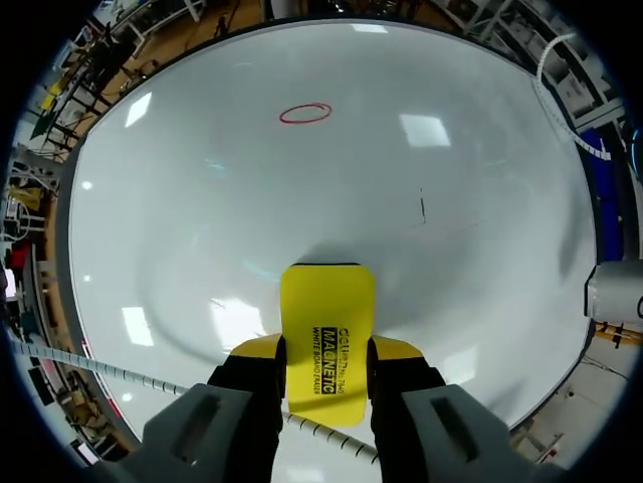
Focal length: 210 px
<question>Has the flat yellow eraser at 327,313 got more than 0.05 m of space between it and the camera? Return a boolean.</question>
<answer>True</answer>
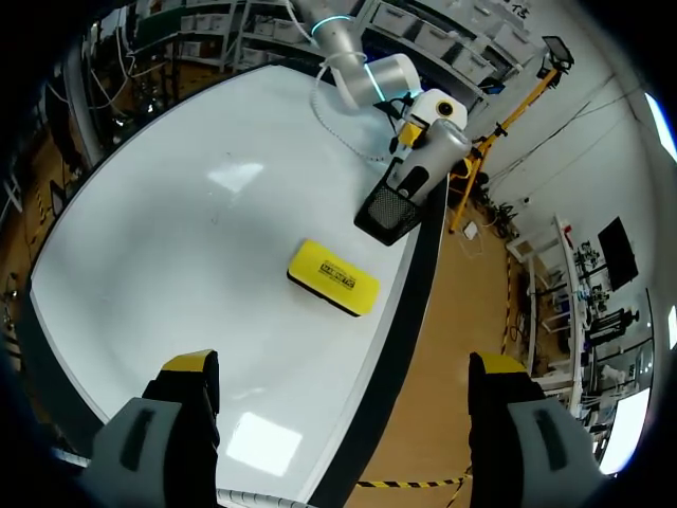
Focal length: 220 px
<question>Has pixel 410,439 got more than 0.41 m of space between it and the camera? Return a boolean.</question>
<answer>True</answer>
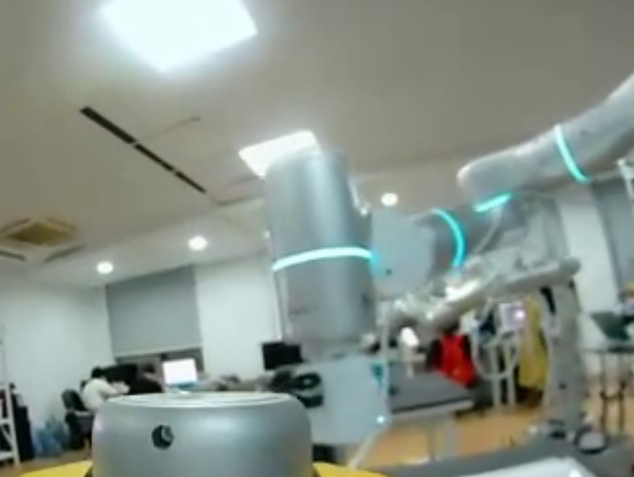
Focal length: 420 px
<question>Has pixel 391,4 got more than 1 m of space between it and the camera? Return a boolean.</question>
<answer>True</answer>
